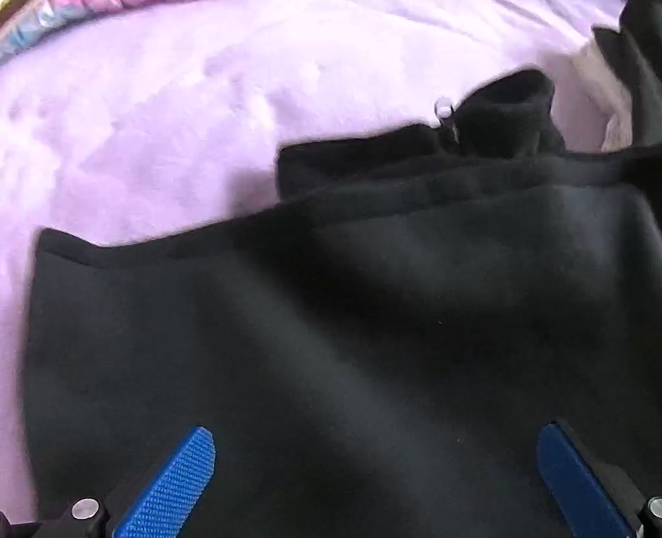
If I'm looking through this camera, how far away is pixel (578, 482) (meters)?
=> 0.072 meters
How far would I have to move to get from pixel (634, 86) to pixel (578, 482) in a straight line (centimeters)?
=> 38.3 centimeters
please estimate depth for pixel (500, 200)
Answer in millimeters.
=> 202 millimeters
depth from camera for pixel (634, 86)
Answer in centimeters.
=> 27.2 centimeters
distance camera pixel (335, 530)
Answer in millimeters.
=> 150 millimeters
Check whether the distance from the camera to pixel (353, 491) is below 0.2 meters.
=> yes
